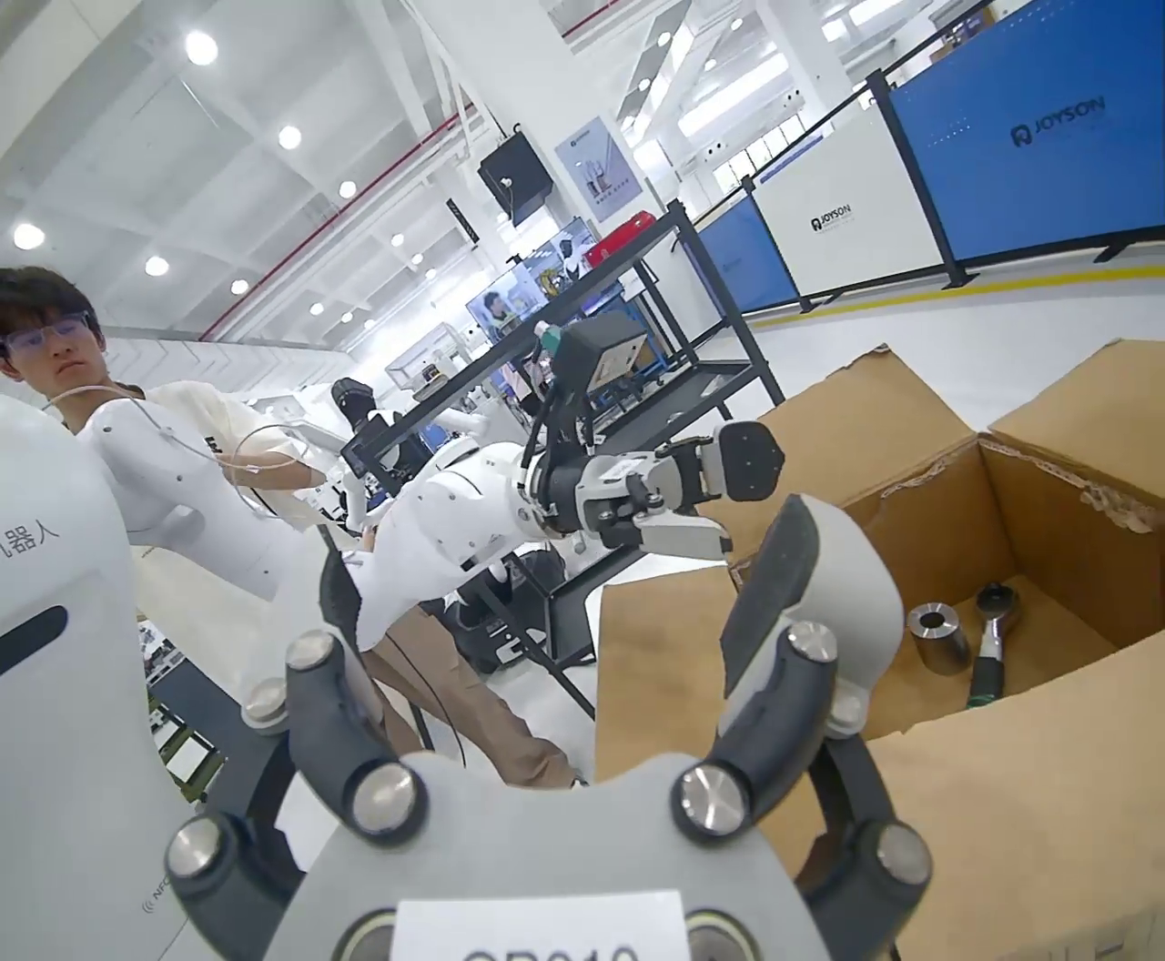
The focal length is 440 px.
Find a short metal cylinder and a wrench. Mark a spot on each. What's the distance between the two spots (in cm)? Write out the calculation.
Short metal cylinder: pixel (937, 637), depth ≈ 35.4 cm
Wrench: pixel (992, 646), depth ≈ 34.4 cm
Difference in the image plane ≈ 4.4 cm
Depth difference = 35.4 - 34.4 = 1.0 cm
Straight-line distance = √(difference in the image plane² + depth difference²) = √(4.4² + 1.0²) = 4.5 cm
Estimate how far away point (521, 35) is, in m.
3.14
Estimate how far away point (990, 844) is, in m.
0.17
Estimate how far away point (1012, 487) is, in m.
0.34
